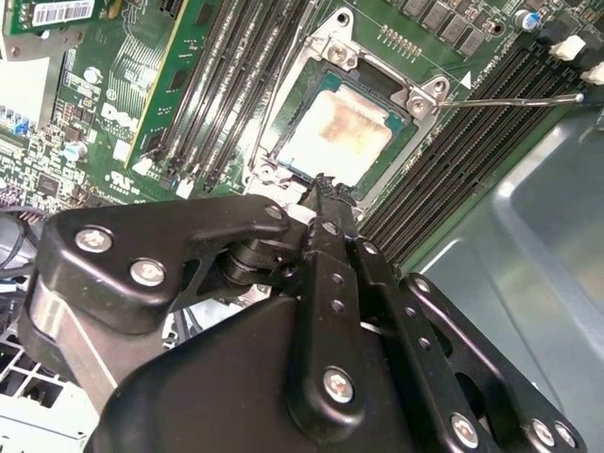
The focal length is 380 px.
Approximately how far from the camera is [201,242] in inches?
3.48

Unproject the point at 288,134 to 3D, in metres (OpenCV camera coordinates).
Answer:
(-0.006, -0.047, 0.193)

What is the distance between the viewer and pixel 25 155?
0.689 feet

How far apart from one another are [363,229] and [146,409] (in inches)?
7.29

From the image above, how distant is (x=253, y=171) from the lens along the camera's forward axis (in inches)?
8.01

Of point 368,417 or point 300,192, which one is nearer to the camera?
point 368,417

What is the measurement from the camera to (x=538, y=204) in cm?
18.2

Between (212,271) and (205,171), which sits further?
(205,171)

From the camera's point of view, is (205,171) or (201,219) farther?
(205,171)

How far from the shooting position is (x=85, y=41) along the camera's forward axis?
0.175m

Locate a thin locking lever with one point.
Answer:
[511, 102]

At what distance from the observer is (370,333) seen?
0.297 ft

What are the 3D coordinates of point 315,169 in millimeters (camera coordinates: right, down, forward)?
(8, -29, 199)

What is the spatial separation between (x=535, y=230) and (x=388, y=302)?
0.395ft

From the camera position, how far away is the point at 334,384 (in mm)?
62

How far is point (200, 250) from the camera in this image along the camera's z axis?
9.0 cm

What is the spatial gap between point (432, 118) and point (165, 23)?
135mm
